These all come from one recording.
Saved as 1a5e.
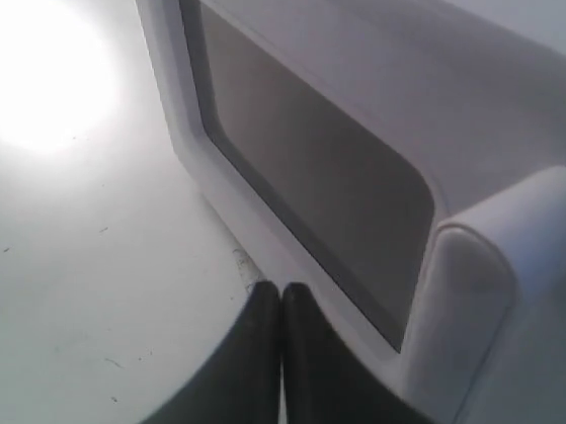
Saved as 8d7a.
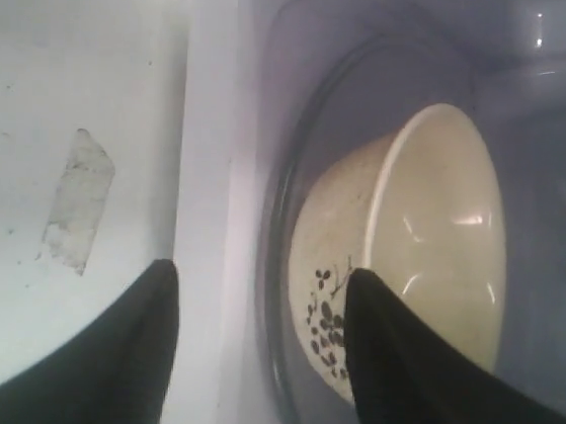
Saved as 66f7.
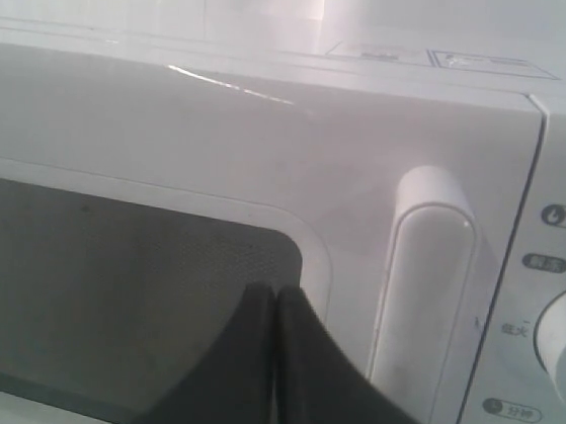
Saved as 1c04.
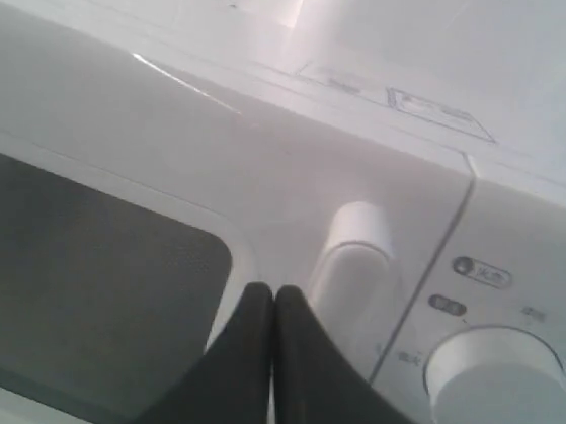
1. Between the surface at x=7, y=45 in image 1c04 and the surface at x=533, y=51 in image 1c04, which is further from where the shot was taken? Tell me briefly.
The surface at x=533, y=51 in image 1c04.
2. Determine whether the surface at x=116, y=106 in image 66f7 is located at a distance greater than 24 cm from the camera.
No.
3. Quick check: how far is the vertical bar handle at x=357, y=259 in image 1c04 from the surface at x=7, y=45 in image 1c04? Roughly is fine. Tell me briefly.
roughly 13 cm
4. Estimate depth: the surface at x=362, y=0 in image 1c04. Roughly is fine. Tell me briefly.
I'd estimate 52 cm.
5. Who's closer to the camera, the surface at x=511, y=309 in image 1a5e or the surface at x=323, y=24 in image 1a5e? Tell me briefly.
The surface at x=511, y=309 in image 1a5e sits closer.
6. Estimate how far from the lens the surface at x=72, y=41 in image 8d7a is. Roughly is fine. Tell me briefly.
Somewhere near 20 cm.
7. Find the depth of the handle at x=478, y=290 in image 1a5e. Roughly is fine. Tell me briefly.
About 10 cm.
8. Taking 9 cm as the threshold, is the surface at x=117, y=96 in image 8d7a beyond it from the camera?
Yes.
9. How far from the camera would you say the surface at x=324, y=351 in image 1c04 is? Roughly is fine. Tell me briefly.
The camera is 9 cm from the surface at x=324, y=351 in image 1c04.
